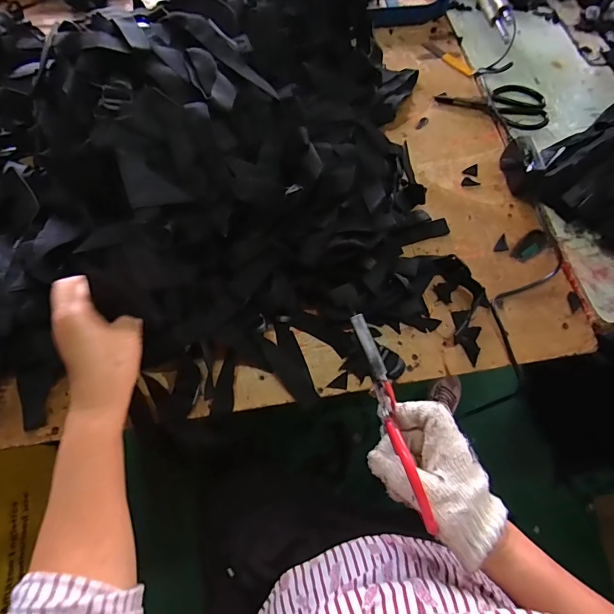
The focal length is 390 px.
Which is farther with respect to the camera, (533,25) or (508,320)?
(533,25)

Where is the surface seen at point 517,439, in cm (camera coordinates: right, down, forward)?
(64.3, 40.5, 120.5)

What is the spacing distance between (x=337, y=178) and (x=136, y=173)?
0.218 meters

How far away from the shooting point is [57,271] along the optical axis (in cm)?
42.9

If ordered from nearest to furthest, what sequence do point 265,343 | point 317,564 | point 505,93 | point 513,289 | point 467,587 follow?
1. point 467,587
2. point 317,564
3. point 265,343
4. point 513,289
5. point 505,93

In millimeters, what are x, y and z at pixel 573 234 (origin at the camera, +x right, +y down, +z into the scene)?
(367, -100, 544)

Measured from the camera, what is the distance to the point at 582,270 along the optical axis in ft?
1.721

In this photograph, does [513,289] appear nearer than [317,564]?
No

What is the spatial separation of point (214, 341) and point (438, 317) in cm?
28.5

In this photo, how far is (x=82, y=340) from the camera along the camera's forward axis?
1.066 feet

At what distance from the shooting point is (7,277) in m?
0.458

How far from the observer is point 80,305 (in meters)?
0.337

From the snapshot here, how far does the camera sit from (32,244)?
1.423 feet

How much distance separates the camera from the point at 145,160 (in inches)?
16.39

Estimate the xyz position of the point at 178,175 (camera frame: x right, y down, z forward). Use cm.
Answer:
(-13.9, -14.1, 42.6)

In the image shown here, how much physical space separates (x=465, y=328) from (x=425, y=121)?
0.345 m

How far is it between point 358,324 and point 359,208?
188mm

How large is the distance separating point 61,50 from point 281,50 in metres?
0.250

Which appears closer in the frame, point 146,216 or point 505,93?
point 146,216

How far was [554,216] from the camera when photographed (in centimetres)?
55.4

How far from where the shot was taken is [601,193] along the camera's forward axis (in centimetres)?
51.5

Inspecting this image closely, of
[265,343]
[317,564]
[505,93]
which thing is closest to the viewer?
[317,564]

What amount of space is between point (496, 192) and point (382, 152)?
0.622ft
